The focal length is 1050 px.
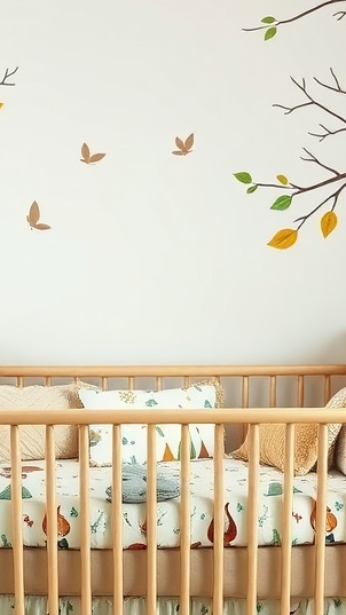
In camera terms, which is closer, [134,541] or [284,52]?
[134,541]

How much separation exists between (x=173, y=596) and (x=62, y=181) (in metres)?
1.24

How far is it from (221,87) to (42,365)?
93cm

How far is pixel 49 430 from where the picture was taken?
2252mm

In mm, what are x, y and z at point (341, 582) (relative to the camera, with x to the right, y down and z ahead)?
(393, 637, 2388)

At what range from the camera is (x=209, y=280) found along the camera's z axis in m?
3.06

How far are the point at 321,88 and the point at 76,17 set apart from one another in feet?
2.33

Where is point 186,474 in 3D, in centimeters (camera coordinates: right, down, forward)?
(3, 37, 231)

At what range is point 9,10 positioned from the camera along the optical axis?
116 inches

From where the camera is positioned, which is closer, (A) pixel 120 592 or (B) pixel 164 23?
(A) pixel 120 592

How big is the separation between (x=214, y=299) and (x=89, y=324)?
14.6 inches

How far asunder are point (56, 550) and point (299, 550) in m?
0.56

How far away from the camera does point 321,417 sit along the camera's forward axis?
2.28m

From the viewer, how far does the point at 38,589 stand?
2375mm

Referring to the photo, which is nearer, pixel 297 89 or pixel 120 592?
pixel 120 592

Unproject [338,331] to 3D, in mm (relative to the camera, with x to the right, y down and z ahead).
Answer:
(489, 72, 3103)

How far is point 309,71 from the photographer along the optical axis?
302 centimetres

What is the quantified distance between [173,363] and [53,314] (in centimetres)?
38

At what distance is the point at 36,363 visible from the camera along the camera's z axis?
3.06 metres

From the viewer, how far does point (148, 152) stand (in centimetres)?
302

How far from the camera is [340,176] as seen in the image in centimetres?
305
